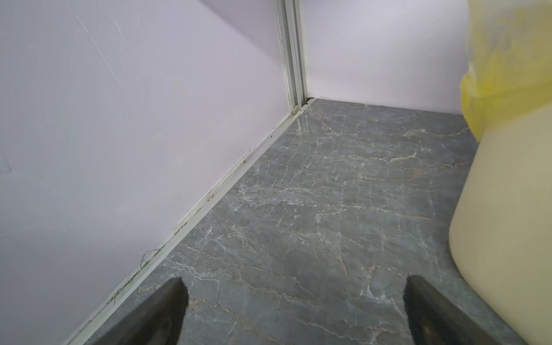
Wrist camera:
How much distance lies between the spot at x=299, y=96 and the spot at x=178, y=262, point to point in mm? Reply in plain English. Somewhere around 395 mm.
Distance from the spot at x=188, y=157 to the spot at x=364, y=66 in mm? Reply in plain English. My estimate is 351 mm.
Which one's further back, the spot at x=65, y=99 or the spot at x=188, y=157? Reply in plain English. The spot at x=188, y=157, I'd say.
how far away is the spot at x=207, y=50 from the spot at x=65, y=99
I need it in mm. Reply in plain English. About 178 mm apart.
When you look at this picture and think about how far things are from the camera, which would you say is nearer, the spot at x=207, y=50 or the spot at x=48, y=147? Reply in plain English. That's the spot at x=48, y=147.
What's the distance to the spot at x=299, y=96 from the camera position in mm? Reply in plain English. The depth is 506 mm.
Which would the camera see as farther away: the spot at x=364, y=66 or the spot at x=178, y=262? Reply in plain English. The spot at x=364, y=66 is the more distant one.
